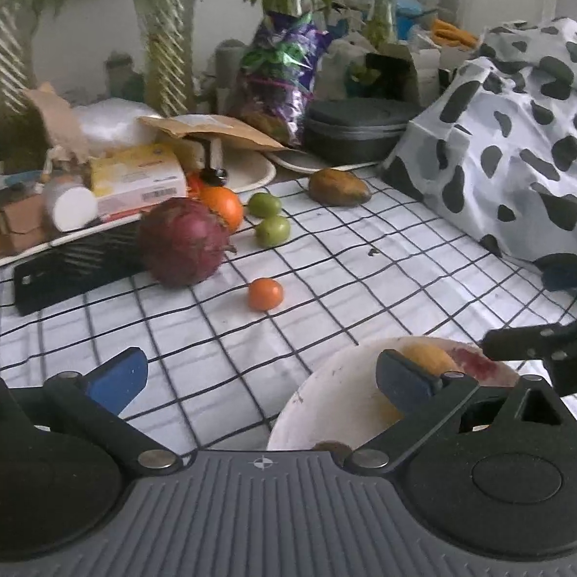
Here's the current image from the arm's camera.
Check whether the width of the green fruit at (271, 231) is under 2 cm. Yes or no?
no
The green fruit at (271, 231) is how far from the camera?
348 mm
